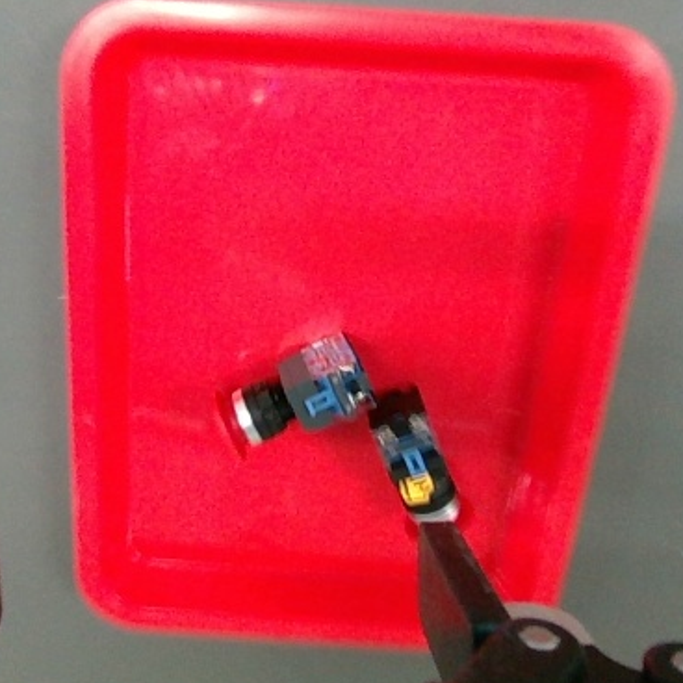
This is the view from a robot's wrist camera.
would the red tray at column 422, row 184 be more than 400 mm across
nope

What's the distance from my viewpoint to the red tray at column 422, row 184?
Depth: 34.8 cm.

